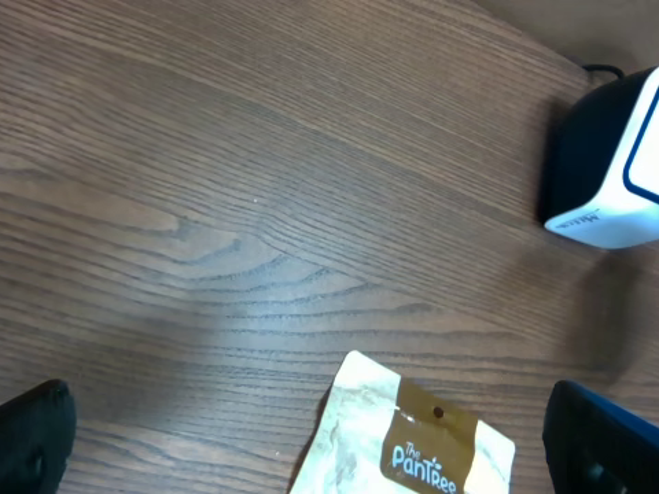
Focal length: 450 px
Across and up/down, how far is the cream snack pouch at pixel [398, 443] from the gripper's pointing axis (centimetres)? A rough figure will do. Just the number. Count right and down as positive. (6, 17)
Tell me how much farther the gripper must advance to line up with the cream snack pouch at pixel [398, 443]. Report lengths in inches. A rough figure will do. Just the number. 5
